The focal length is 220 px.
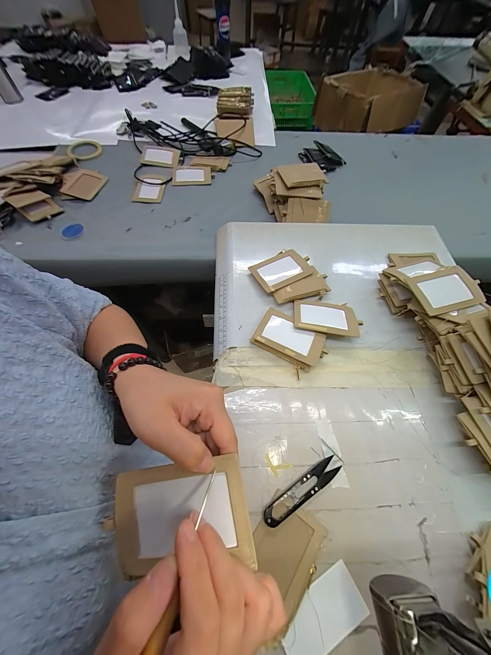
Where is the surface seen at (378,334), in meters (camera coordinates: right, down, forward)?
(0.243, 0.013, 0.407)

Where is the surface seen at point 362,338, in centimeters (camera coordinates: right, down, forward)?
(21.1, 1.9, 40.2)

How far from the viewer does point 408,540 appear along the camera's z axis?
10.97 inches

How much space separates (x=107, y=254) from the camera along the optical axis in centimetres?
50.1

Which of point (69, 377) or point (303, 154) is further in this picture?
point (303, 154)

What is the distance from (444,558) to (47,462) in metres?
0.448

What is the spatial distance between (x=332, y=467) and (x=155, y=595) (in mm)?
259

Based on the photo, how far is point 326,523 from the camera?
28.7cm

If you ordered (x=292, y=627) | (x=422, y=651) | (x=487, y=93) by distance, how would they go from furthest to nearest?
(x=487, y=93), (x=292, y=627), (x=422, y=651)

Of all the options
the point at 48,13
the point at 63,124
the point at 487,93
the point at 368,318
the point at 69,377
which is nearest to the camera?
the point at 69,377

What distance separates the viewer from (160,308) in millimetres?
775

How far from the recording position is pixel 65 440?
0.194 meters

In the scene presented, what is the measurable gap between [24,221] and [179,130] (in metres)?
0.539

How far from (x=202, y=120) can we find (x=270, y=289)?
0.949m

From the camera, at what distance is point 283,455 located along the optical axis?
0.320 metres

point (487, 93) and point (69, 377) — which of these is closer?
point (69, 377)

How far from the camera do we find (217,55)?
95.6cm

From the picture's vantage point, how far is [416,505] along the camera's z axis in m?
0.294

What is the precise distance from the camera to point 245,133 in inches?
30.24

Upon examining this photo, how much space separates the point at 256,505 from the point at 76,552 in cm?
19.7

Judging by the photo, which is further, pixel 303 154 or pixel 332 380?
pixel 303 154

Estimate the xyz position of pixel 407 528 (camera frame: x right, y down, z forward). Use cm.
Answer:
(20.7, 25.6, 28.3)

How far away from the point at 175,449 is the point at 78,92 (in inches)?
46.91
